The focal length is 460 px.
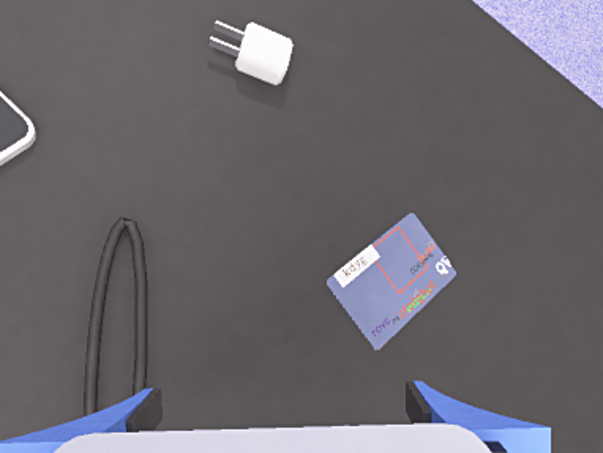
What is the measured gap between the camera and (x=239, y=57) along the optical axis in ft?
0.954

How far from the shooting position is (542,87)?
409mm

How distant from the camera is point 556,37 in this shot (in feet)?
5.147

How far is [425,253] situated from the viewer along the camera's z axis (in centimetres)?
31.2

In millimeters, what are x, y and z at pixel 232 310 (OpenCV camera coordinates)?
(-38, 48, 257)

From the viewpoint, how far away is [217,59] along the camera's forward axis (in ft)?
0.992

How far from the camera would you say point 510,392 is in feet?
0.995

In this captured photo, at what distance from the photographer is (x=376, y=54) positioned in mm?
351

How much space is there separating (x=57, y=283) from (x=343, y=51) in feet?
0.796

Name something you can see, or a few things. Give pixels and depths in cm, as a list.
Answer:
- plug (256,51): 28.8 cm
- card (392,280): 29.7 cm

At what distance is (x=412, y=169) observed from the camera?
33.1 centimetres

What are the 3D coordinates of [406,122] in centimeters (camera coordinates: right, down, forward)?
(7.8, -7.6, 34.2)
